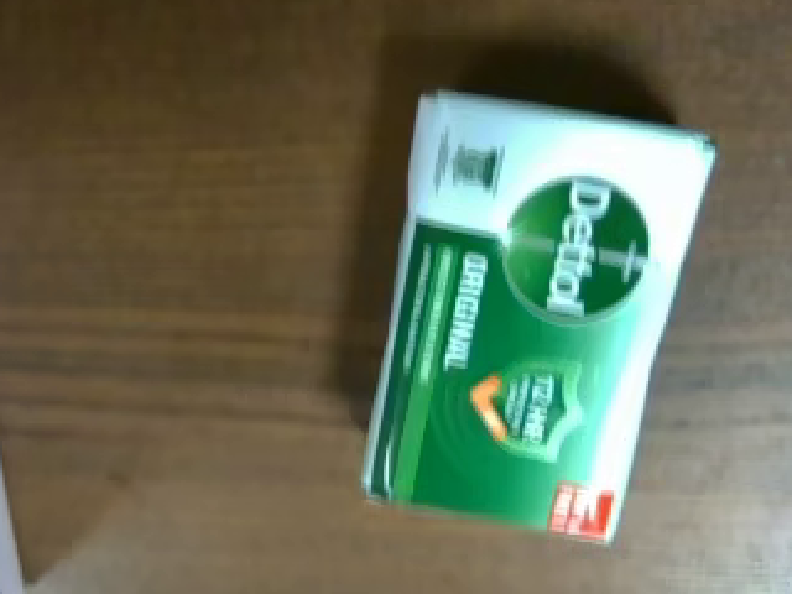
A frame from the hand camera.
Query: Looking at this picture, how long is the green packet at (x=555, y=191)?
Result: I'd put the green packet at (x=555, y=191) at 8.6 cm.
